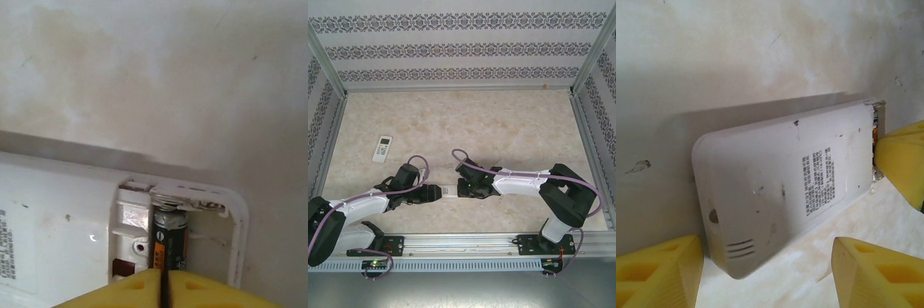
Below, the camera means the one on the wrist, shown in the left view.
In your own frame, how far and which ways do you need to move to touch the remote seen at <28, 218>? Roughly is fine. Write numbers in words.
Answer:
left four centimetres / up two centimetres / forward one centimetre
